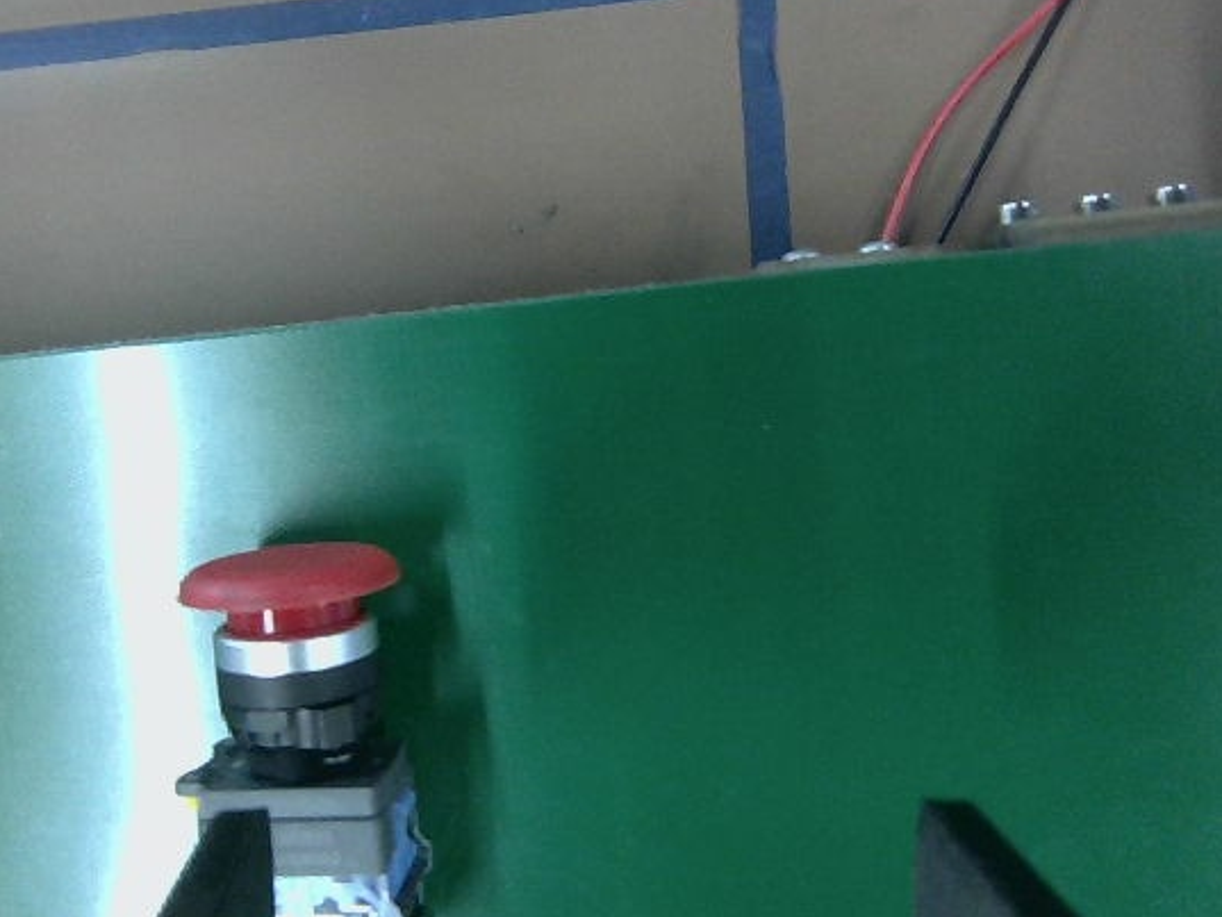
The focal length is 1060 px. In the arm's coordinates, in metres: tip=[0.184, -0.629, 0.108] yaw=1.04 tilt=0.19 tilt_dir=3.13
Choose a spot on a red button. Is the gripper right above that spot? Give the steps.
Red button: pixel (294, 590)
Spot straight below the gripper: (595, 757)
Gap right in the image: about -0.052 m
Gap up in the image: about 0.035 m
Image right, in the arm's axes = (cos(yaw), sin(yaw)) = (cos(1.04), sin(1.04)) = (0.506, 0.862)
Image up, in the arm's axes = (-sin(yaw), cos(yaw)) = (-0.862, 0.506)
Move = gap right * image right + gap up * image up = -0.052 * (0.506, 0.862) + 0.035 * (-0.862, 0.506) = (-0.056, -0.027) m
Target = tip + move = (0.184, -0.629) + (-0.056, -0.027) = (0.128, -0.656) m
Length of the move = sqrt((-0.056)^2 + (-0.027)^2) = 0.062 m
Lined up (within 0.02 m)? 0.062 >= 0.02, so no
